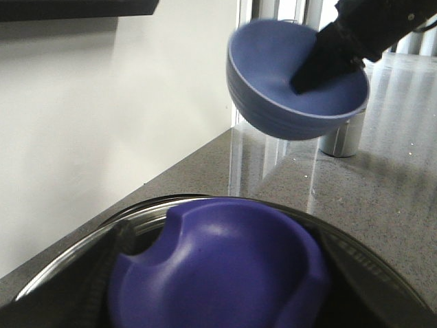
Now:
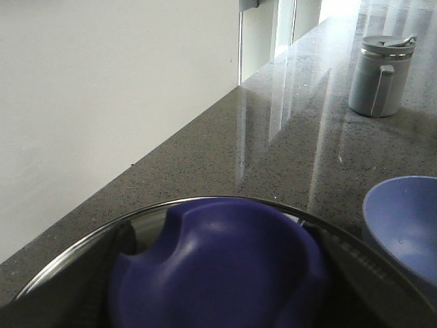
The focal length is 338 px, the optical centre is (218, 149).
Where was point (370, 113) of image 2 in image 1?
[333, 154]
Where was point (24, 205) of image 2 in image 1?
[70, 204]
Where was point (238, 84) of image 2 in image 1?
[231, 126]
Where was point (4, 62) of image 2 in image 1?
[72, 106]
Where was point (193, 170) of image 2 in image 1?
[191, 190]
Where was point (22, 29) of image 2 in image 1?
[85, 85]
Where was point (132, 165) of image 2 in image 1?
[144, 184]
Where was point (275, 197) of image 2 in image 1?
hidden
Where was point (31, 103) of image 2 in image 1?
[84, 133]
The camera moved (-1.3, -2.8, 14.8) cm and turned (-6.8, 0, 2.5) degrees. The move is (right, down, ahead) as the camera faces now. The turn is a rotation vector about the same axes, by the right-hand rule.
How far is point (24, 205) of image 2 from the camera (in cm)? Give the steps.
In image 1: (70, 204)
Lens distortion: small
Corrected for the turn = (70, 204) rotated by (6.8, 0, -2.5) degrees = (74, 170)
Shift in x = 74 - 24 = 50 px
Pixels from centre = 74 - 218 = -144 px
Depth = (focal length · move right - pixels from centre · move ahead) / shift = (338 · (-1.3) - (-144) · 14.8) / 50 = (-439.4 - (-2131.2)) / 50 = 1691.8 / 50 = 33.8 cm
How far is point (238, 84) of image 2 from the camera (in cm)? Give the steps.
In image 1: (231, 126)
Lens distortion: small
Corrected for the turn = (231, 126) rotated by (6.8, 0, -2.5) degrees = (229, 85)
Shift in x = 229 - 238 = -9 px, too small to triangulate
Depth by eye ≈ 73.9 cm
